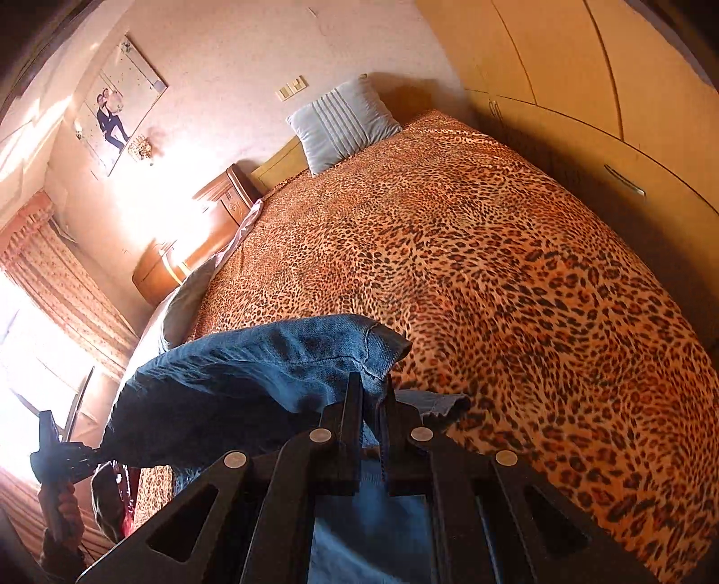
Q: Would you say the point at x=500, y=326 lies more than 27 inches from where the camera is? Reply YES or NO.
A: NO
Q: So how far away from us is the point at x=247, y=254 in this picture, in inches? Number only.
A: 38.3
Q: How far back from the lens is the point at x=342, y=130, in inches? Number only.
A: 43.7
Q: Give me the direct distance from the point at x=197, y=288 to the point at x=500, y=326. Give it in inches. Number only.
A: 40.7
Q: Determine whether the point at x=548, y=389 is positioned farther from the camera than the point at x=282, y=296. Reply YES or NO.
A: NO
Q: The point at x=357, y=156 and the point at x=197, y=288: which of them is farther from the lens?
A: point at x=357, y=156
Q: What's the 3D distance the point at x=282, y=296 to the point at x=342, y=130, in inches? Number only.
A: 37.4
